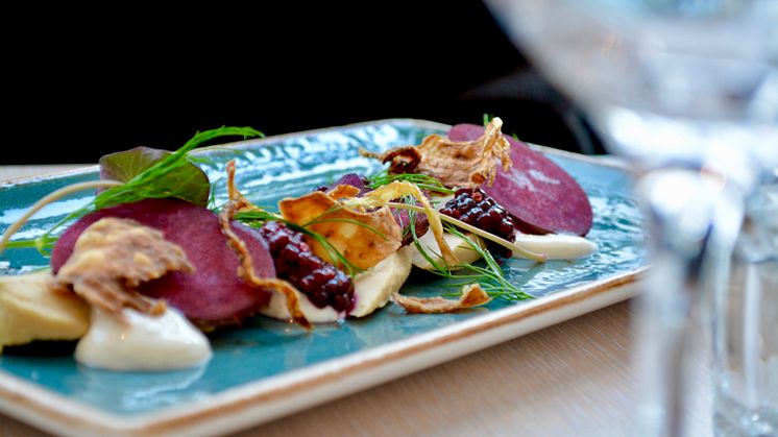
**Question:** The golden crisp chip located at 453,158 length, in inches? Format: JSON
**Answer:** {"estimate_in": 2.3}

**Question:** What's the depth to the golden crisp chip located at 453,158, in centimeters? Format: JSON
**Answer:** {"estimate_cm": 59.4}

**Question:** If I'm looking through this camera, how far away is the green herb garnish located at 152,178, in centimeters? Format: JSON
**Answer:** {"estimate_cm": 49.3}

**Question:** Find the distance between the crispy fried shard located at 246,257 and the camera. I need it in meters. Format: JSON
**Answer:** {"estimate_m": 0.472}

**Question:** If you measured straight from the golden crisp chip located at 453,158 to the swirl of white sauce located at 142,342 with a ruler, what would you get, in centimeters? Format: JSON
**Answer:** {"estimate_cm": 19.7}

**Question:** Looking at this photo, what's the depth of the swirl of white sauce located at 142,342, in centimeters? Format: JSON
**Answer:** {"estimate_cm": 43.5}

